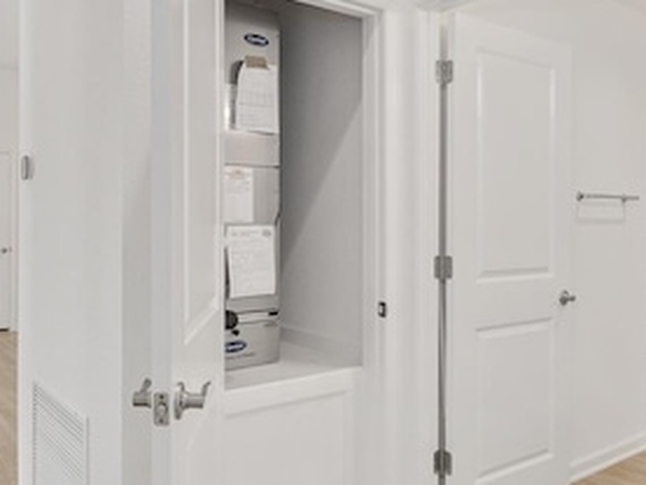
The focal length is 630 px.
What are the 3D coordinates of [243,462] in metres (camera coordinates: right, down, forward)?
(-0.27, 0.71, 2.03)

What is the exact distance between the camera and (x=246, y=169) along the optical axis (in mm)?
2136

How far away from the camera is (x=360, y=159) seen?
7.86 feet

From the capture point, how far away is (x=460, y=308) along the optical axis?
243cm

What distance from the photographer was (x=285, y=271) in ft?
9.17

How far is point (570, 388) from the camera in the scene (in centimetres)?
299

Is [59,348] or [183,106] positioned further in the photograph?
[59,348]

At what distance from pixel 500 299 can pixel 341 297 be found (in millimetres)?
622

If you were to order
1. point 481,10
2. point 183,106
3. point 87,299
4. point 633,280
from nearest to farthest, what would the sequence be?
point 183,106
point 87,299
point 481,10
point 633,280

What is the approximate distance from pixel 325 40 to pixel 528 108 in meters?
0.89

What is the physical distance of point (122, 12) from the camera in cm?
158

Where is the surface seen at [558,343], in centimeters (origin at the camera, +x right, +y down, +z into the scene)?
(100, 44, 291)

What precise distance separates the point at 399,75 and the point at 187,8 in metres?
1.17

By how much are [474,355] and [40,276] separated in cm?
168

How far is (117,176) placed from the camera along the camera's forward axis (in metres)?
1.59

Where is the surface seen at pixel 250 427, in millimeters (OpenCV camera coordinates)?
(-245, 597, 2041)

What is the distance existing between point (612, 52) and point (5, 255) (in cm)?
623

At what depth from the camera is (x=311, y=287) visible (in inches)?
105

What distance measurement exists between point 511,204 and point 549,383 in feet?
2.67

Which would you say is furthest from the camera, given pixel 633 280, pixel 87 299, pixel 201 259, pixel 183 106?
pixel 633 280

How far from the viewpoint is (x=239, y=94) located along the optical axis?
6.79ft

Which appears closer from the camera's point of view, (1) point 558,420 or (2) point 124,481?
(2) point 124,481

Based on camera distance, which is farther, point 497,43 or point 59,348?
point 497,43
